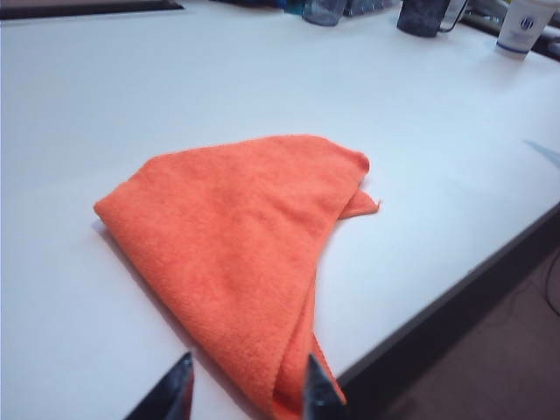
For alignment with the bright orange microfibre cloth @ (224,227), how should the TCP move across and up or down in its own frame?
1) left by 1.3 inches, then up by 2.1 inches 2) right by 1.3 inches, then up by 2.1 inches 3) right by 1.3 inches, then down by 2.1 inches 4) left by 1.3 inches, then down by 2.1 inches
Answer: 4
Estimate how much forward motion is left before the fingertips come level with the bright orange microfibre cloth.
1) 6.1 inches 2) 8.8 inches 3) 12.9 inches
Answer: 1
